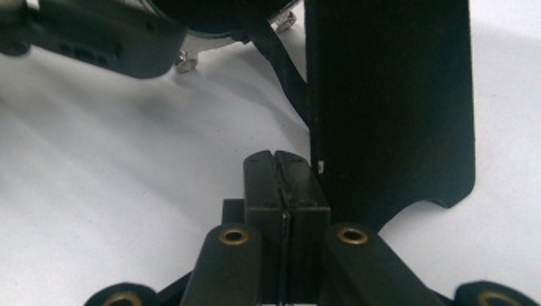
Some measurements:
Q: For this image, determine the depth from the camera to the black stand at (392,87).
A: 0.09 metres
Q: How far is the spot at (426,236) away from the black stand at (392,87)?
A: 0.06 metres
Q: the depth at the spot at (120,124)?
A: 0.15 metres
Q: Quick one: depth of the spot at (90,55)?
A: 0.11 metres
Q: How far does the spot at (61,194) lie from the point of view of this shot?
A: 0.13 metres
